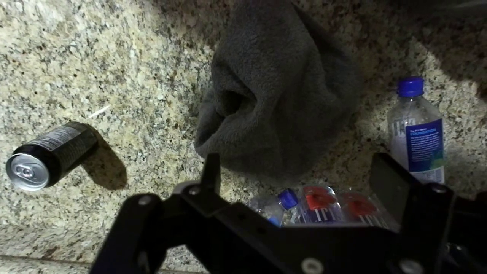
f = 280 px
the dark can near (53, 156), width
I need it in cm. 6.5 cm.
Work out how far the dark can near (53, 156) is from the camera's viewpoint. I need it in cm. 36.8 cm.
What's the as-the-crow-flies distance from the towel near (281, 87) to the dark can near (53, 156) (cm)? 30.9 cm.
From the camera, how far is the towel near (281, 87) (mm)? 325 mm.
